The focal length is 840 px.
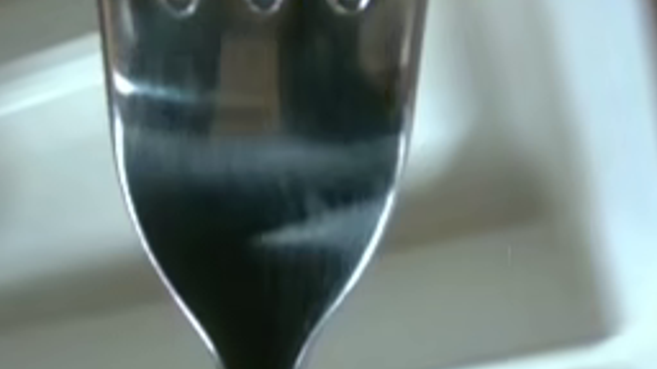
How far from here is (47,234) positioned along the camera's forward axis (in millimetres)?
257

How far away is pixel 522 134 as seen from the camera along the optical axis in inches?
8.85

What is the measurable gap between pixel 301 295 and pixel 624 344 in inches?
5.05

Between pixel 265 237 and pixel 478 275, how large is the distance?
0.151m

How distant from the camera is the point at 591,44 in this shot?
0.165 m

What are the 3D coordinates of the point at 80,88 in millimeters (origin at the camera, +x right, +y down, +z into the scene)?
(-73, -28, 238)

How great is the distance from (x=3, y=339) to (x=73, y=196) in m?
0.061

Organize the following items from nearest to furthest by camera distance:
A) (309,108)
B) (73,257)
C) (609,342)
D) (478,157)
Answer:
(309,108)
(609,342)
(478,157)
(73,257)

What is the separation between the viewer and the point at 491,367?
0.206 meters

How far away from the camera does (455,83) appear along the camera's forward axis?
222 millimetres

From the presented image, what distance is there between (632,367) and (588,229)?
0.114 feet

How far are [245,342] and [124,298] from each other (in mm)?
184

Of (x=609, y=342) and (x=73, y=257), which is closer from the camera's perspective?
(x=609, y=342)

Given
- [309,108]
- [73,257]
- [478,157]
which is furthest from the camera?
[73,257]

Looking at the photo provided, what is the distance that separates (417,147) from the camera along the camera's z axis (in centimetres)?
23.1

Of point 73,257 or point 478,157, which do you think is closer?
point 478,157

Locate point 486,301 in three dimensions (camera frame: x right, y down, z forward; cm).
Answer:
(4.0, 3.0, 22.1)

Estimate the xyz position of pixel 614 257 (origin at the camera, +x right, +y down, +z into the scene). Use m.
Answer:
(0.060, 0.015, 0.184)

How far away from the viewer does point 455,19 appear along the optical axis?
21.3cm

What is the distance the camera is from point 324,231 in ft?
0.281

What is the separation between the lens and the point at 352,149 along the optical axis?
8.4 cm

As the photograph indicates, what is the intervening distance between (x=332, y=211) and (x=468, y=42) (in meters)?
0.140

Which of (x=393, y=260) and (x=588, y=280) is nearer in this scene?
(x=588, y=280)
